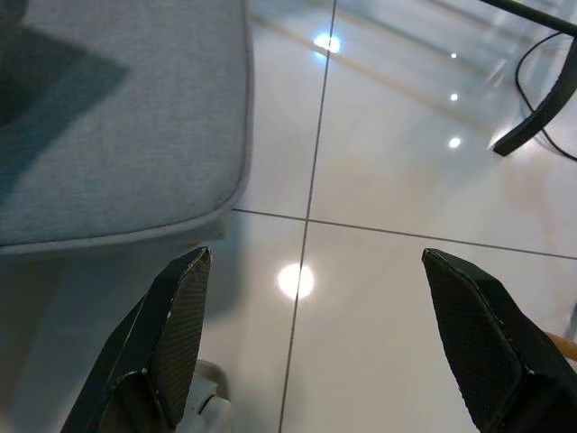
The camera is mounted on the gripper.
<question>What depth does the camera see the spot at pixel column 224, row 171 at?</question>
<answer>roughly 252 millimeters</answer>
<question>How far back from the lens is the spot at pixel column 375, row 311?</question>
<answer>roughly 544 millimeters</answer>
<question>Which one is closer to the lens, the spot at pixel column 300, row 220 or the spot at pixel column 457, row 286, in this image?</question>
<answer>the spot at pixel column 457, row 286</answer>
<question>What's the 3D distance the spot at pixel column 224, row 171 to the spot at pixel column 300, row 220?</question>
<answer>roughly 350 millimeters</answer>
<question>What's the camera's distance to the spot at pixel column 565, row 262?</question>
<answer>roughly 595 millimeters</answer>
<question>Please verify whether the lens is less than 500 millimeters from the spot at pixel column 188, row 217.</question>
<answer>yes</answer>
